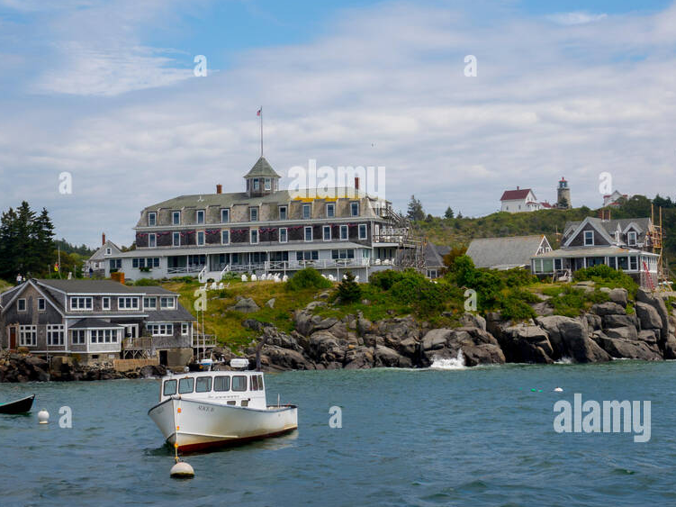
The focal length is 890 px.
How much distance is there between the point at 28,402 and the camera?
51.9 metres

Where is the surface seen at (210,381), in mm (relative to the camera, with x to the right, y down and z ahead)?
(-5447, 5441, 37992)

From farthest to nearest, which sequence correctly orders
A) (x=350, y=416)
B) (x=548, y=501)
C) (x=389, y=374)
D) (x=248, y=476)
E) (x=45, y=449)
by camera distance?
(x=389, y=374)
(x=350, y=416)
(x=45, y=449)
(x=248, y=476)
(x=548, y=501)

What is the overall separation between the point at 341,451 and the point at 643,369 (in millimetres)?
47908

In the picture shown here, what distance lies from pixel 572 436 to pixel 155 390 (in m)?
36.7

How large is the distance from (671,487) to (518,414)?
62.2ft

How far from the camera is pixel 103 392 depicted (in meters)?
64.9

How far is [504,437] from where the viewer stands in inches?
1512

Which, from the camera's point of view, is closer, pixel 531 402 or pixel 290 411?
pixel 290 411

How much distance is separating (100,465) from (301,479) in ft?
27.0

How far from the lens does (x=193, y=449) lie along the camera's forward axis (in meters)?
36.1

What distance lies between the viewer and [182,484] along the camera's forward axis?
29.4 metres

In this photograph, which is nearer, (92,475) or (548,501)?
(548,501)

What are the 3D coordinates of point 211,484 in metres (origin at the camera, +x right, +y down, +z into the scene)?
(-4.18, 7.63, 29.65)

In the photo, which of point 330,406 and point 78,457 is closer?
point 78,457

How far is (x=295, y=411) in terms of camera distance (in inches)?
1609

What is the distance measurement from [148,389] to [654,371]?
1600 inches

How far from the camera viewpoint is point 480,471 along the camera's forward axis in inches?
1206

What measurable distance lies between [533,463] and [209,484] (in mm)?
11460

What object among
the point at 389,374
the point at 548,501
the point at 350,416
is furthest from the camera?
the point at 389,374

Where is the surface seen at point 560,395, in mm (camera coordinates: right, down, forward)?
(13637, 8712, 54724)

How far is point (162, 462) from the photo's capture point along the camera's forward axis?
33.7 meters

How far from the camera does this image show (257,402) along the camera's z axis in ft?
131
